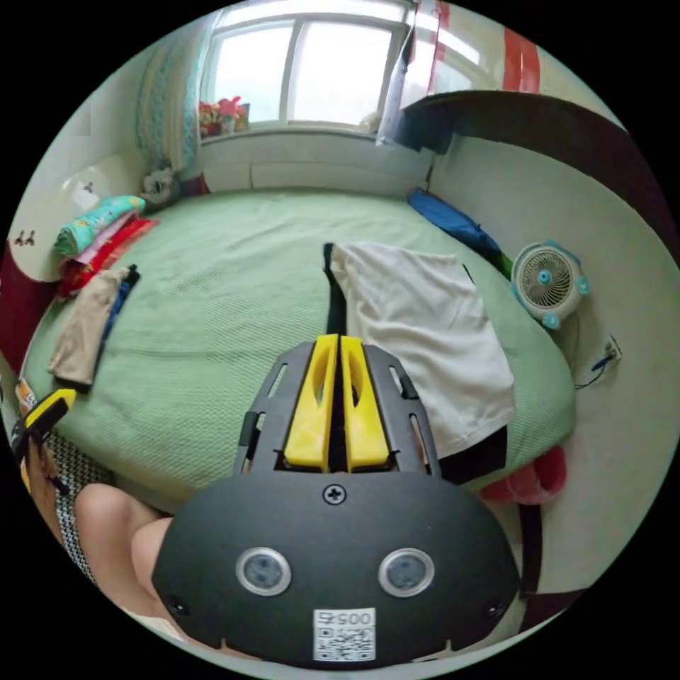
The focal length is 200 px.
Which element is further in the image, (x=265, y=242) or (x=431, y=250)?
(x=431, y=250)

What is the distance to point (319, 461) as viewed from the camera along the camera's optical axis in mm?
58

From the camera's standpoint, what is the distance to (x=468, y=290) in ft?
0.90

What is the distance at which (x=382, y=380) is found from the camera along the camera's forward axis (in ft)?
0.28

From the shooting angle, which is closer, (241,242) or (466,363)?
(466,363)

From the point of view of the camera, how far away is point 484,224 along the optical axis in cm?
73.6

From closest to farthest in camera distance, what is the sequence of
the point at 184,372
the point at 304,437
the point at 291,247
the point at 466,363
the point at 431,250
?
1. the point at 304,437
2. the point at 466,363
3. the point at 184,372
4. the point at 291,247
5. the point at 431,250

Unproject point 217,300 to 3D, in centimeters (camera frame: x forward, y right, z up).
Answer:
(34.7, -24.8, 8.7)

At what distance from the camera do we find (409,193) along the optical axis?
43.93 inches

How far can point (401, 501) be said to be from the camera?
0.04 meters

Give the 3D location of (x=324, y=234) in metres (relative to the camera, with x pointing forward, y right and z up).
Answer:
(0.568, -0.054, 0.346)

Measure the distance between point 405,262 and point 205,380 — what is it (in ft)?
1.14

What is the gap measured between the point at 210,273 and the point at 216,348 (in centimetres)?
23.6

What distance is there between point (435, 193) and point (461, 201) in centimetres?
30.8

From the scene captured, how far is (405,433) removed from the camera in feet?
0.21

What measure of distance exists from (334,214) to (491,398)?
81.8 centimetres

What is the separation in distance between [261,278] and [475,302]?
0.42m

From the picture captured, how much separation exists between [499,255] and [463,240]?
186 millimetres

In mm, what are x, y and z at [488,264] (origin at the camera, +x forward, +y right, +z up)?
(622, 587, 316)

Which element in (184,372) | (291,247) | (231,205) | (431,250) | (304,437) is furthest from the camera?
(231,205)

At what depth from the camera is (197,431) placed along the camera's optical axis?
0.20 metres

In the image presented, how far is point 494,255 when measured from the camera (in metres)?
0.68

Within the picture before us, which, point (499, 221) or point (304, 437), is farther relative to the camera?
point (499, 221)
